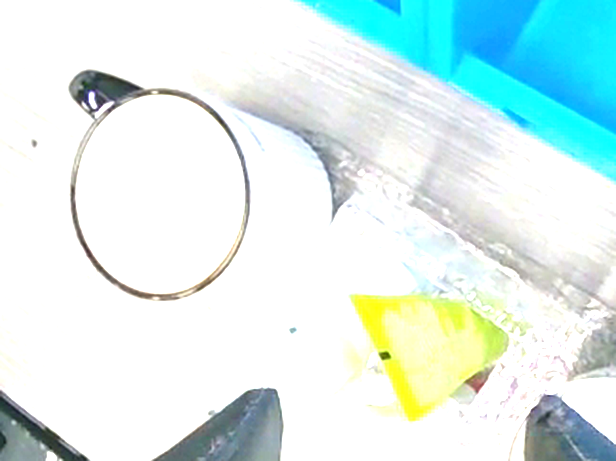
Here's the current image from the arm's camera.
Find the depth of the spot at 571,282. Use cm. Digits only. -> 38
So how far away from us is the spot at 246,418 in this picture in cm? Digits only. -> 13
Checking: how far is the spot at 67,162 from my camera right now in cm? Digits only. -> 51
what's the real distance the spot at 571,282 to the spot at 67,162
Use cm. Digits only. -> 30
